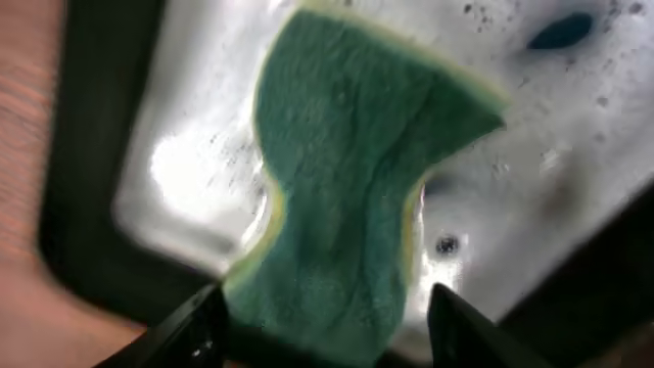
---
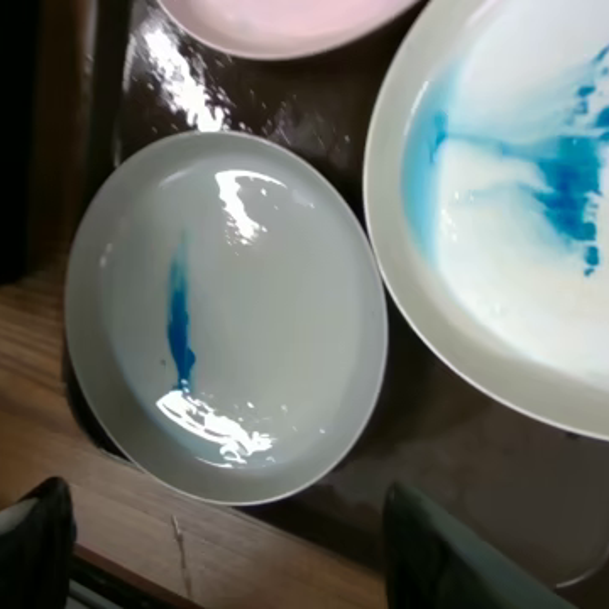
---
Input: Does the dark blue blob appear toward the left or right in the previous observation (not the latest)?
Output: Right.
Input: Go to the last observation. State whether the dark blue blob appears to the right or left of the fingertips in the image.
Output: Left.
